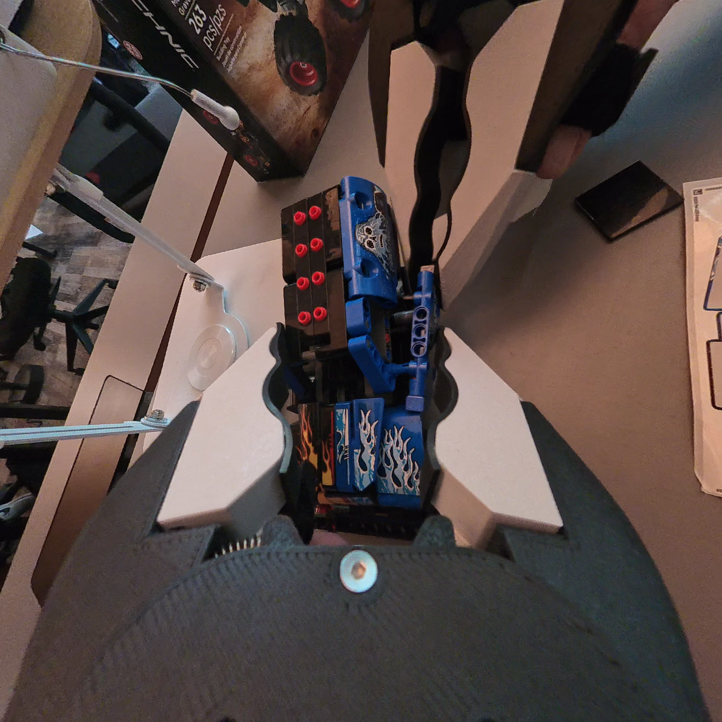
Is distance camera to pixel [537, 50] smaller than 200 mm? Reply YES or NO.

YES

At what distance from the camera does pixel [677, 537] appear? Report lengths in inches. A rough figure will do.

About 5 in from the camera.

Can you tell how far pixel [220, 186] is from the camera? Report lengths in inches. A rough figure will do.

14 in, roughly.

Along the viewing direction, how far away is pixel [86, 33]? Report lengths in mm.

Maybe 144 mm.

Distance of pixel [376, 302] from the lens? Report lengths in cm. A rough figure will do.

The depth is 13 cm.

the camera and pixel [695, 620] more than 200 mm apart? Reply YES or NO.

NO

